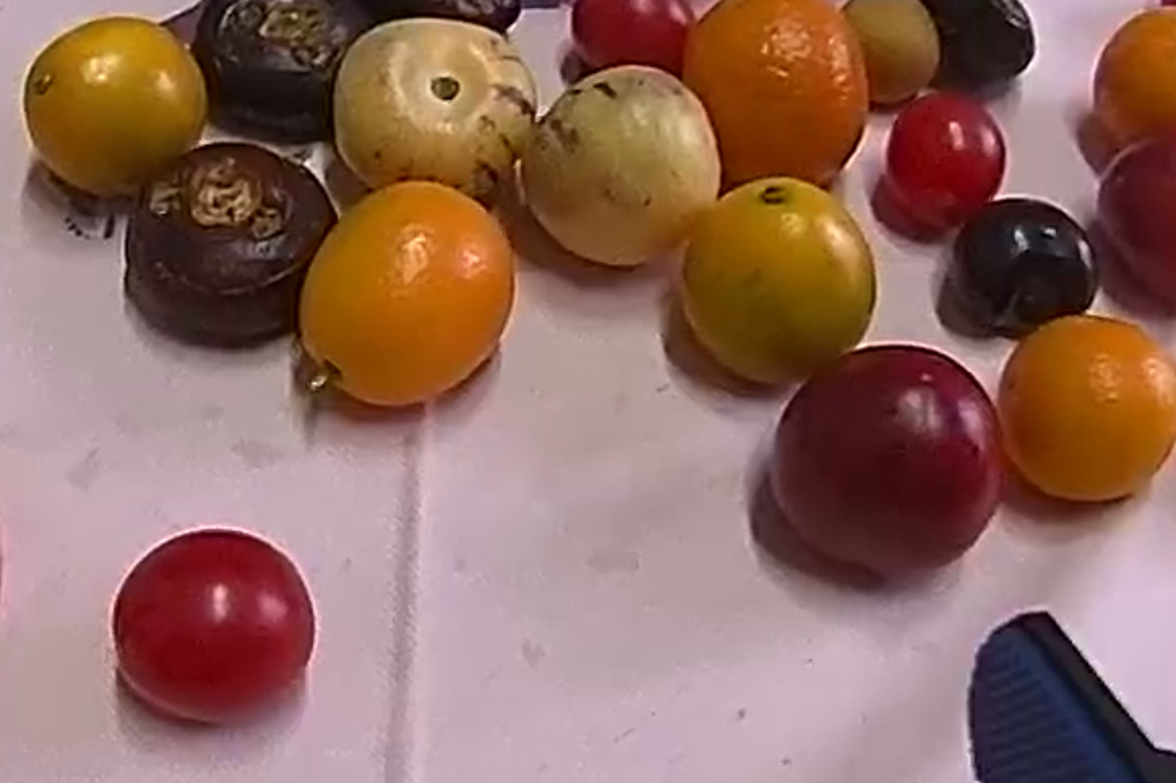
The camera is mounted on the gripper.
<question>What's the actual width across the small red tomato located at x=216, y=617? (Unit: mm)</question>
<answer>The breadth of the small red tomato located at x=216, y=617 is about 30 millimeters.</answer>
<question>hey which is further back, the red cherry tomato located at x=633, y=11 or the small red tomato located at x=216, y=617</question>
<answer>Of the red cherry tomato located at x=633, y=11 and the small red tomato located at x=216, y=617, the camera is farther from the red cherry tomato.</answer>
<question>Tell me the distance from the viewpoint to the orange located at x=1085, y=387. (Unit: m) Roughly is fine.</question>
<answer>Measured from the camera, the orange located at x=1085, y=387 is 0.21 meters away.</answer>
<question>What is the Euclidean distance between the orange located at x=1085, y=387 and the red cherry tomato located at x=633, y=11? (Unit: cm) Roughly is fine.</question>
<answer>Between the orange located at x=1085, y=387 and the red cherry tomato located at x=633, y=11, the distance is 13 centimeters.</answer>
